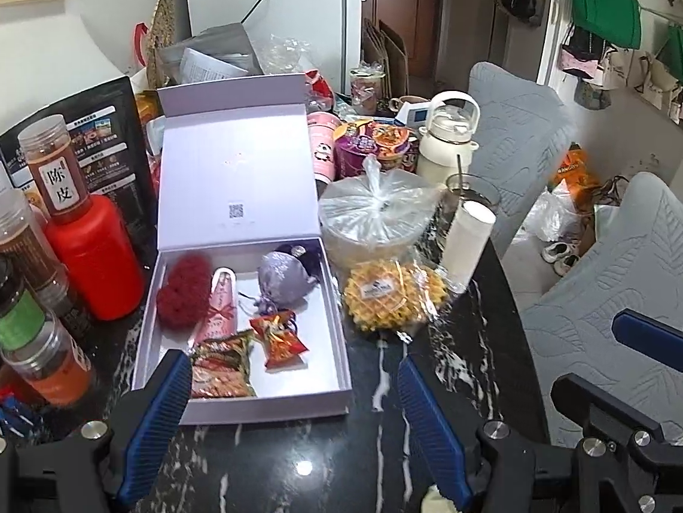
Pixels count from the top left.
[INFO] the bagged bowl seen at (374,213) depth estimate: 45cm
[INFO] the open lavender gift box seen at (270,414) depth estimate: 35cm
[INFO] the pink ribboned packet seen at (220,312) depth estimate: 45cm
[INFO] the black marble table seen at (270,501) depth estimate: 30cm
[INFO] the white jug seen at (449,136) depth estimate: 55cm
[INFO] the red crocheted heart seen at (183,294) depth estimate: 42cm
